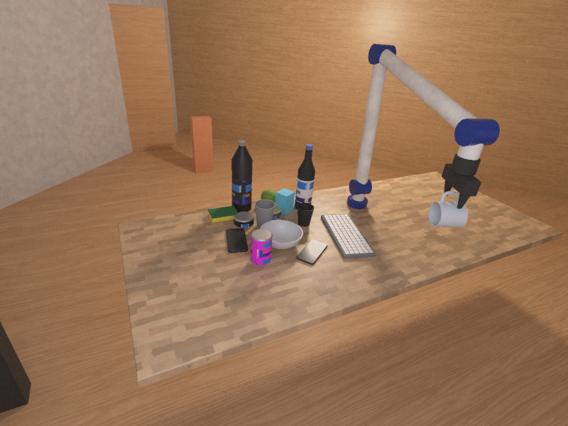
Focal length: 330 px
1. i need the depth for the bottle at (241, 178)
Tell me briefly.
Around 1.40 m.
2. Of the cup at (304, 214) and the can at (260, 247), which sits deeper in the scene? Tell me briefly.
Looks like the cup.
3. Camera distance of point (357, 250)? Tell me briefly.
Its depth is about 1.26 m.
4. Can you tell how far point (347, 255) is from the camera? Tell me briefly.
It's roughly 1.23 m from the lens.
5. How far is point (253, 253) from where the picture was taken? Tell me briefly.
Close to 1.15 m.
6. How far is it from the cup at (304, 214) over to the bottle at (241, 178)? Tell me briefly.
~0.30 m
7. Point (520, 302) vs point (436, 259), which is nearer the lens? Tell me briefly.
That's point (436, 259).
